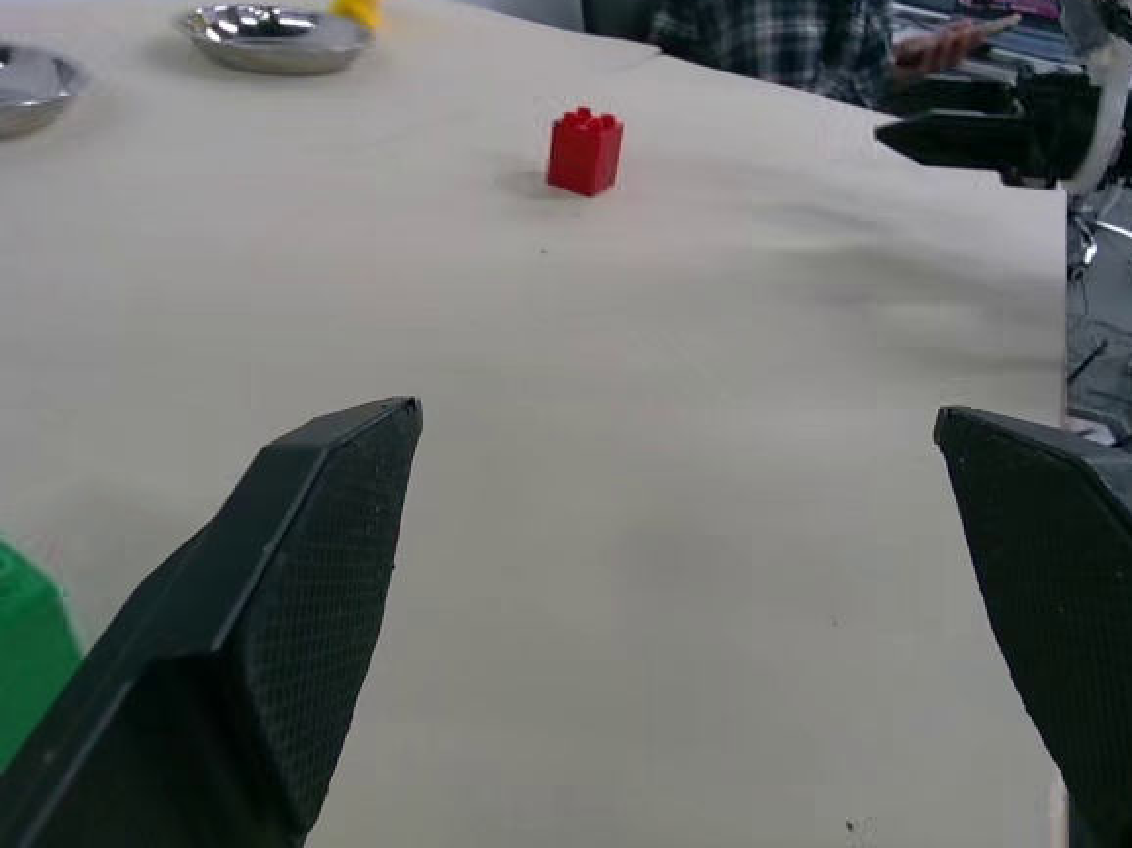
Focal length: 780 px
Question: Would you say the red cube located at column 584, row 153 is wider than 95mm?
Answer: no

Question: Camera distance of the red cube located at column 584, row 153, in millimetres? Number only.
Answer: 449

